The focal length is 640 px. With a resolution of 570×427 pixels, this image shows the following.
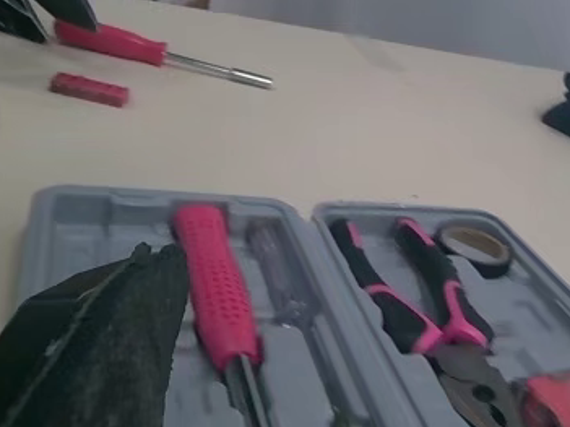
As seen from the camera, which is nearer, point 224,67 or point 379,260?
point 379,260

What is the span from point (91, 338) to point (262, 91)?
19.28 inches

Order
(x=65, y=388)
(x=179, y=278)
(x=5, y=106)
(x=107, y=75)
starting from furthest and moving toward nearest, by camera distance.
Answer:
(x=107, y=75), (x=5, y=106), (x=179, y=278), (x=65, y=388)

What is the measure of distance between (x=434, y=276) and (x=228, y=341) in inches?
4.59

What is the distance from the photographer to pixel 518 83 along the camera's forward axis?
796mm

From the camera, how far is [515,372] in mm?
261

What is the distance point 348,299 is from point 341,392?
0.050 m

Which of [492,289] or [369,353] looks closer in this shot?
[369,353]

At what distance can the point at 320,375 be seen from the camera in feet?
0.797

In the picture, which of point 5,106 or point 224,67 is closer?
point 5,106

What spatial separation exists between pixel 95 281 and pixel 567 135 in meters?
0.662

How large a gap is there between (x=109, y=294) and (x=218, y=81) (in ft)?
1.579

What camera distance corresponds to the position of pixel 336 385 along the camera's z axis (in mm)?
237

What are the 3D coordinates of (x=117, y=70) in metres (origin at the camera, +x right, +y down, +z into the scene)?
(-0.127, -0.110, 0.508)

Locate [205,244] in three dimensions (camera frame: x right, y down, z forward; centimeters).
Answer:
(-3.4, 1.3, 28.8)

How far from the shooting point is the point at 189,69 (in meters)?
0.555

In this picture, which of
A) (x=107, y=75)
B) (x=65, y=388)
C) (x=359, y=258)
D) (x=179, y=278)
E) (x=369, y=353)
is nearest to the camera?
(x=65, y=388)

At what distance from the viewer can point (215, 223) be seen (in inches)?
11.99

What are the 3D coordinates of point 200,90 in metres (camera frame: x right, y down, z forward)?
(-0.066, -0.098, 0.516)

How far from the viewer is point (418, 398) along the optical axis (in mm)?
230

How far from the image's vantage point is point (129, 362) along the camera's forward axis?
78 mm

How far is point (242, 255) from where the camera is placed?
0.303 m

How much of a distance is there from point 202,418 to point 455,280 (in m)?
0.146
